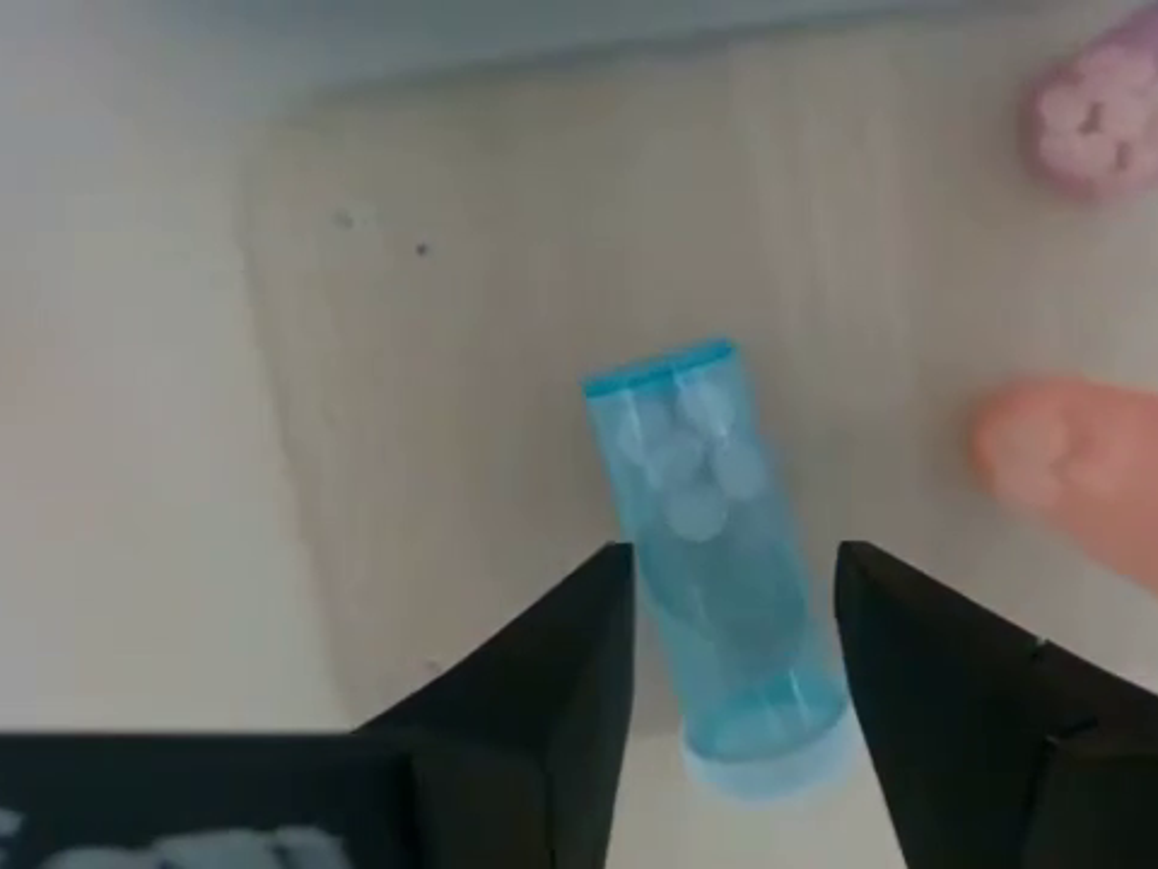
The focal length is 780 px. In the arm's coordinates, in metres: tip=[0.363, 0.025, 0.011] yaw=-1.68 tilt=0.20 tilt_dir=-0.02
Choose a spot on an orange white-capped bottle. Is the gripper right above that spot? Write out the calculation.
Orange white-capped bottle: at (1137, 493)
Going straight down, the gripper lands at: (729, 552)
Gap right in the picture ≈ 0.040 m
Gap up in the picture ≈ 0.017 m
Picture right, in the arm's axes = (cos(yaw), sin(yaw)) = (cos(-1.68), sin(-1.68)) = (-0.109, -0.994)
Picture up, in the arm's axes = (-sin(yaw), cos(yaw)) = (0.994, -0.109)
Move = gap right * picture right + gap up * picture up = 0.040 * (-0.109, -0.994) + 0.017 * (0.994, -0.109) = (0.013, -0.042) m
Goal = tip + move = (0.363, 0.025) + (0.013, -0.042) = (0.376, -0.017) m
Length of the move = sqrt(0.013^2 + (-0.042)^2) = 0.044 m
Lined up (within 0.02 m)? 0.044 >= 0.02, so no
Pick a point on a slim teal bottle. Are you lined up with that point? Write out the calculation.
Slim teal bottle: at (703, 556)
Going straight down, the gripper lands at: (729, 552)
Gap right in the picture ≈ -0.004 m
Gap up in the picture ≈ -0.001 m
Picture right, in the arm's axes = (cos(yaw), sin(yaw)) = (cos(-1.68), sin(-1.68)) = (-0.109, -0.994)
Picture up, in the arm's axes = (-sin(yaw), cos(yaw)) = (0.994, -0.109)
Move = gap right * picture right + gap up * picture up = -0.004 * (-0.109, -0.994) + (-0.001) * (0.994, -0.109) = (-0.001, 0.004) m
Goal = tip + move = (0.363, 0.025) + (-0.001, 0.004) = (0.362, 0.029) m
Length of the move = sqrt((-0.001)^2 + 0.004^2) = 0.004 m
Lined up (within 0.02 m)? 0.004 < 0.02, so yes
